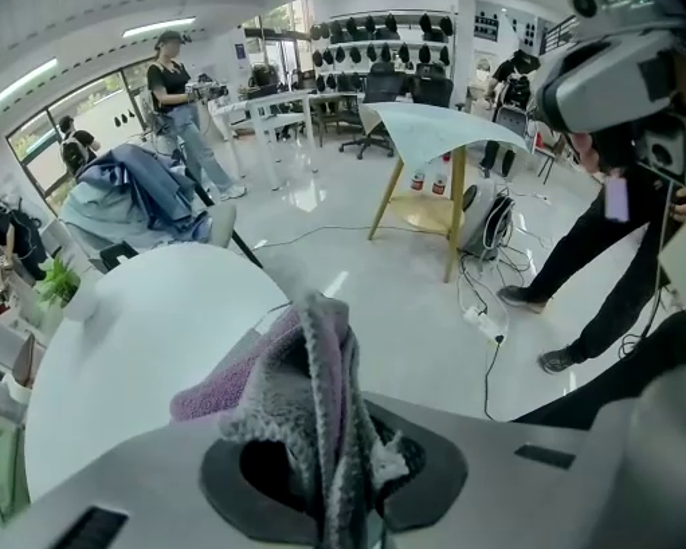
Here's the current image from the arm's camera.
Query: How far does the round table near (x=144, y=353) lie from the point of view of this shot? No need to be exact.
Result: 5 inches
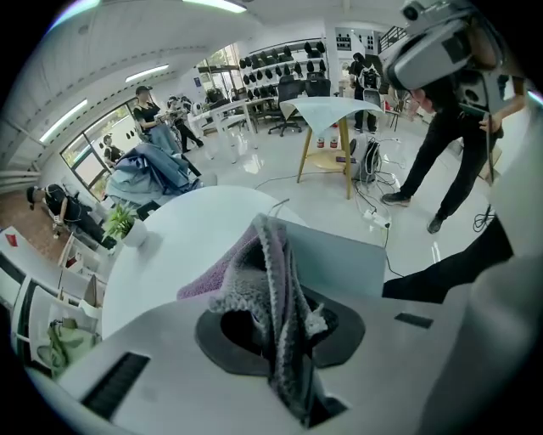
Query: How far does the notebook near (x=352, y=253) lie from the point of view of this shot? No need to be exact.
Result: 5 inches
